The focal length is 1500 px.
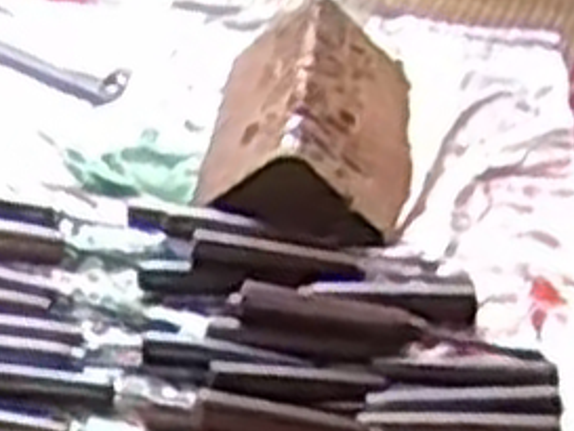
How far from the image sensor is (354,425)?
84.4 cm

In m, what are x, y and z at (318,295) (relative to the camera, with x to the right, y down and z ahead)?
(0.018, 0.048, 0.915)

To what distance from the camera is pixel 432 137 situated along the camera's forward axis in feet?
3.60

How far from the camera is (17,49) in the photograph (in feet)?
3.69

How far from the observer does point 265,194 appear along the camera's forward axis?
970mm

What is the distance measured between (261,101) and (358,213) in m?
0.11

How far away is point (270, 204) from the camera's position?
971 mm

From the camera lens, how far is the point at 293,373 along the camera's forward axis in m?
0.87

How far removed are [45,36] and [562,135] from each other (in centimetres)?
38.4

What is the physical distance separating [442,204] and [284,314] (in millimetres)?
168

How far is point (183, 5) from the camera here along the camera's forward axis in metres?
1.16

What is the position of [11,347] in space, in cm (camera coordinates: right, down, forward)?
(-16.3, 7.9, 88.1)

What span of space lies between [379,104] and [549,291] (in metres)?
0.18

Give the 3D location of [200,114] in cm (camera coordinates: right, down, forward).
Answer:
(-6.2, -7.2, 107.9)

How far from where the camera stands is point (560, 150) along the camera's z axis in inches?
42.44

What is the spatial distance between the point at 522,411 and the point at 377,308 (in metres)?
0.10

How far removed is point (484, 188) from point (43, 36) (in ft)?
1.15

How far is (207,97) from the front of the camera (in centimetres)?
109.3
